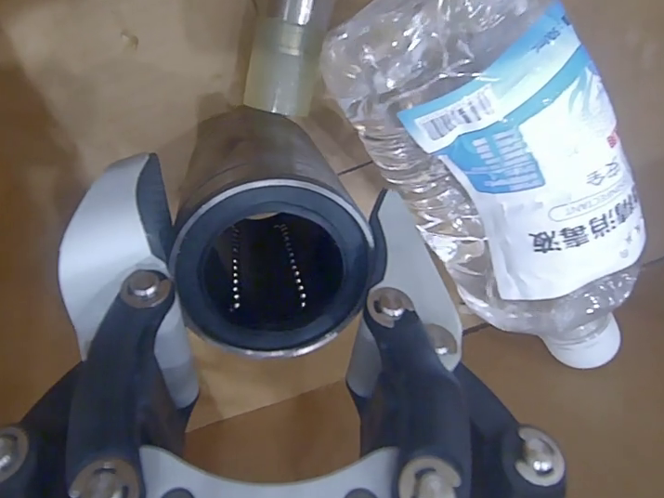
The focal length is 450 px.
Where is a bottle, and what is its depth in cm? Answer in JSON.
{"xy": [464, 78], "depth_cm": 12.4}
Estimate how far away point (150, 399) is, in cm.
8.0
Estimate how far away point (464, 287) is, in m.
0.178
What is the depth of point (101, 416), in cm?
7.2
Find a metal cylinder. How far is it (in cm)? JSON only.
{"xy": [270, 258], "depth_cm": 12.3}
